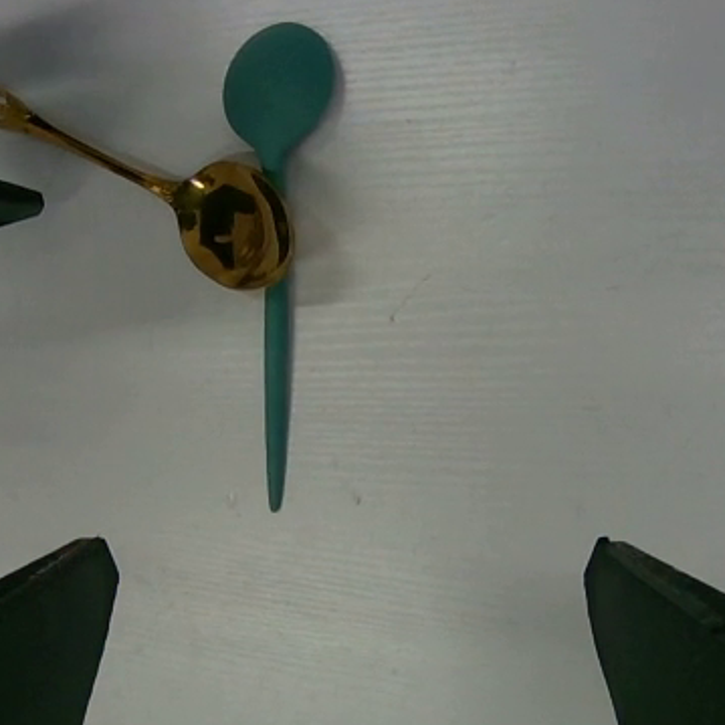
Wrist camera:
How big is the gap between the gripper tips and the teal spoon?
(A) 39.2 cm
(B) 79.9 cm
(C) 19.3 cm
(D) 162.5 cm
(C)

